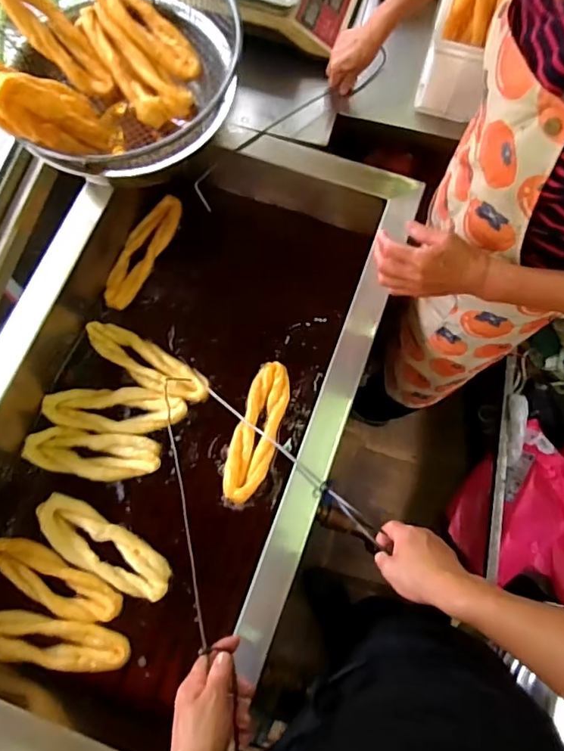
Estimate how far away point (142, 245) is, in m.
1.04
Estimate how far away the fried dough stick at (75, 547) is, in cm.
87.0
